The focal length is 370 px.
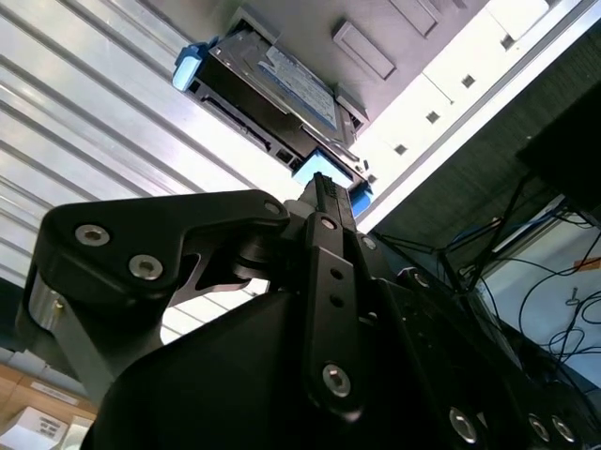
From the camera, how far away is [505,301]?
1348 millimetres

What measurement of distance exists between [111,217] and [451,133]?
12.85 inches

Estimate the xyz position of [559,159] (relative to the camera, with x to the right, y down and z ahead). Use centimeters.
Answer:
(75.8, -18.4, 107.3)

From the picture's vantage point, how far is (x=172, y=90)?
0.33m

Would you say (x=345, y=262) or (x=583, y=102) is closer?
(x=345, y=262)

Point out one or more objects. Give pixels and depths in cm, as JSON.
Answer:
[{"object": "disk", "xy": [283, 84], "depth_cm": 20.8}]

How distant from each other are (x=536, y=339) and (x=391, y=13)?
5.213 ft

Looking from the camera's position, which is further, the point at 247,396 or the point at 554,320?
the point at 554,320

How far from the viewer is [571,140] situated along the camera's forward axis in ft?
3.50

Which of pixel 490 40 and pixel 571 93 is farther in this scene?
pixel 571 93

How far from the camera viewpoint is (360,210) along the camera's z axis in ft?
0.65

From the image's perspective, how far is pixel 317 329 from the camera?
0.243 ft

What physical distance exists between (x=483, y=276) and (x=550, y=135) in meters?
0.50

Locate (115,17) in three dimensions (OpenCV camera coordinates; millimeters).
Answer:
(-149, -166, 297)

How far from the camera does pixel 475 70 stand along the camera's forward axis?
31.0 centimetres

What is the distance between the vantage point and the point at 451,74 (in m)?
0.31

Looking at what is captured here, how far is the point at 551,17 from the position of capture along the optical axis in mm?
287

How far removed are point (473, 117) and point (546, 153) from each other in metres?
0.99
